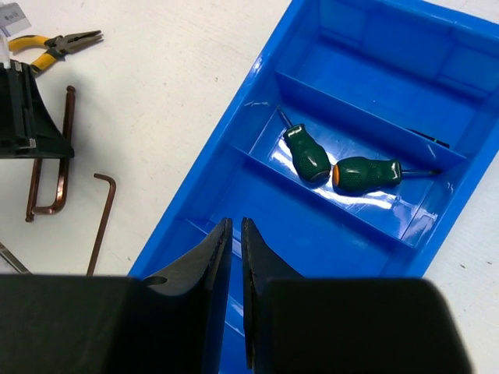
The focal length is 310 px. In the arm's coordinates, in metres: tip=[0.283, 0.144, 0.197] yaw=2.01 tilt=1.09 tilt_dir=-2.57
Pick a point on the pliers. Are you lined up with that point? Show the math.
Pliers: at (61, 46)
Spot straight below the gripper: (286, 237)
Offset right in the image ~ -0.311 m
Offset up in the image ~ 0.265 m
Image right, in the arm's axes = (cos(yaw), sin(yaw)) = (cos(2.01), sin(2.01)) = (-0.425, 0.905)
Image up, in the arm's axes = (-sin(yaw), cos(yaw)) = (-0.905, -0.425)
Move = offset right * image right + offset up * image up = -0.311 * (-0.425, 0.905) + 0.265 * (-0.905, -0.425) = (-0.108, -0.394) m
Target = tip + move = (0.283, 0.144) + (-0.108, -0.394) = (0.175, -0.250) m
Length of the move = sqrt((-0.108)**2 + (-0.394)**2) = 0.409 m
Lined up (within 0.02 m)? 0.409 >= 0.02, so no
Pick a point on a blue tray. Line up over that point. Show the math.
Blue tray: at (361, 70)
Spot straight below the gripper: (286, 237)
Offset right in the image ~ 0.084 m
Offset up in the image ~ 0.176 m
Image right, in the arm's axes = (cos(yaw), sin(yaw)) = (cos(2.01), sin(2.01)) = (-0.425, 0.905)
Image up, in the arm's axes = (-sin(yaw), cos(yaw)) = (-0.905, -0.425)
Move = offset right * image right + offset up * image up = 0.084 * (-0.425, 0.905) + 0.176 * (-0.905, -0.425) = (-0.195, 0.001) m
Target = tip + move = (0.283, 0.144) + (-0.195, 0.001) = (0.088, 0.145) m
Length of the move = sqrt((-0.195)**2 + 0.001**2) = 0.195 m
Lined up to begin with (within 0.02 m)? 0.195 >= 0.02, so no
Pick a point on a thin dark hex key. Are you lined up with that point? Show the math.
Thin dark hex key: at (106, 178)
Spot straight below the gripper: (286, 237)
Offset right in the image ~ -0.227 m
Offset up in the image ~ 0.074 m
Image right, in the arm's axes = (cos(yaw), sin(yaw)) = (cos(2.01), sin(2.01)) = (-0.425, 0.905)
Image up, in the arm's axes = (-sin(yaw), cos(yaw)) = (-0.905, -0.425)
Move = offset right * image right + offset up * image up = -0.227 * (-0.425, 0.905) + 0.074 * (-0.905, -0.425) = (0.030, -0.237) m
Target = tip + move = (0.283, 0.144) + (0.030, -0.237) = (0.313, -0.093) m
Length of the move = sqrt(0.030**2 + (-0.237)**2) = 0.239 m
Lined up (within 0.02 m)? 0.239 >= 0.02, so no
